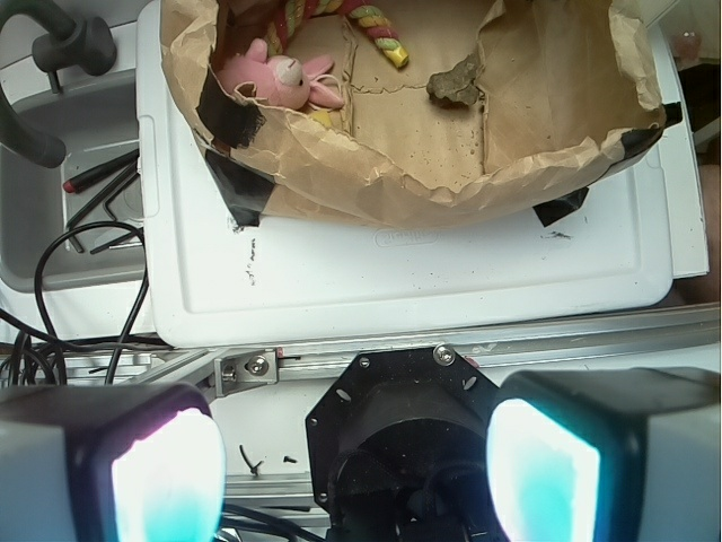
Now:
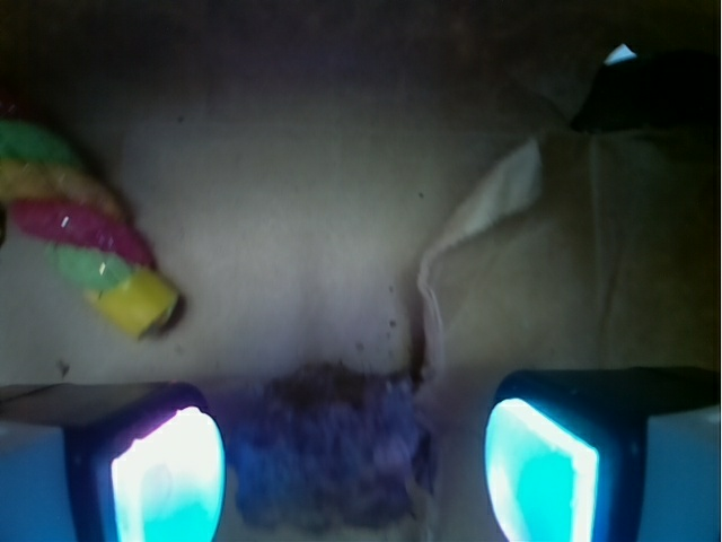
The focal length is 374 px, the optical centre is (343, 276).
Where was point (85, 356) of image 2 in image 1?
[382, 75]
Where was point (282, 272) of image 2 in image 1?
[436, 51]
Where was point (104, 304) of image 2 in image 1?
[393, 53]
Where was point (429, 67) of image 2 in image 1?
out of view
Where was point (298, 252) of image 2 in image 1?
[440, 45]
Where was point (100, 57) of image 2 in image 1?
out of view
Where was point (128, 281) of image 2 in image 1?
[400, 47]
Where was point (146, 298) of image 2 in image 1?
[404, 52]
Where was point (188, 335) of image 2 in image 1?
[410, 69]
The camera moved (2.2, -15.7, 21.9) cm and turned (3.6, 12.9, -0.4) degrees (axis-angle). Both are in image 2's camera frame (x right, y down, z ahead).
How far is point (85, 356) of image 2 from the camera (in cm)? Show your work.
Same point in image 1: (382, 75)
Lens distortion: too large to triangulate
Depth ≈ 7.8 cm
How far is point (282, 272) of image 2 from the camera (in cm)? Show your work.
Same point in image 1: (436, 51)
Lens distortion: too large to triangulate
Depth ≈ 8.6 cm
